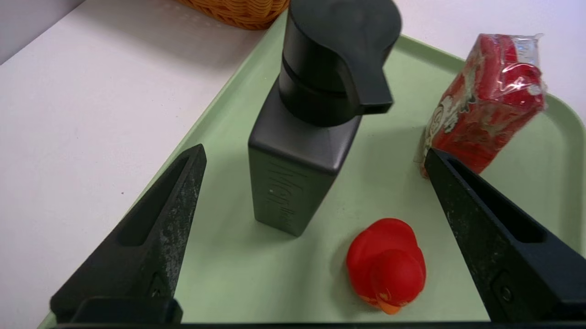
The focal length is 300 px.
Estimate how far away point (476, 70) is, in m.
0.15
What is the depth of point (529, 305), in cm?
7.0
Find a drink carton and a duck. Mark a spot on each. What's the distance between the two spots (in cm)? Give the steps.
Drink carton: at (494, 100), depth ≈ 13.6 cm
Duck: at (387, 264), depth ≈ 14.7 cm
Difference in the image plane ≈ 9.3 cm
Depth difference = 14.7 - 13.6 = 1.1 cm
Distance = sqrt(difference in the image plane^2 + depth difference^2) = sqrt(9.3^2 + 1.1^2) = 9.4 cm
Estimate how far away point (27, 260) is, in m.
0.17
